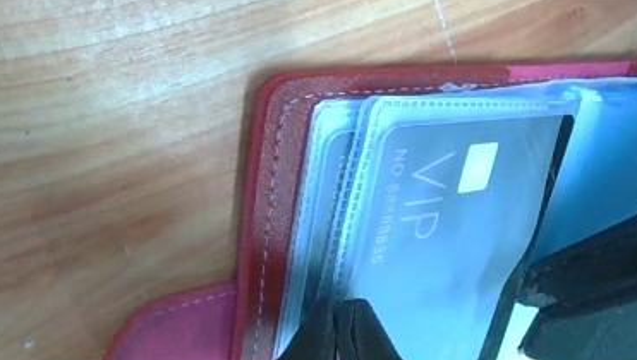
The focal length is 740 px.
1. Which has the lower depth value, the spot at (430, 204) or the spot at (357, 352)?
the spot at (357, 352)
2. Which has the lower depth value, the spot at (151, 347) or the spot at (582, 35)?
the spot at (151, 347)
3. Which has the lower depth value, the spot at (333, 259) or the spot at (151, 144)?
the spot at (151, 144)
4. distance camera the spot at (203, 302)
approximately 13.8 centimeters
5. Taking depth into account, what's the distance between the spot at (203, 302) and the spot at (357, 352)?
approximately 3.9 centimeters
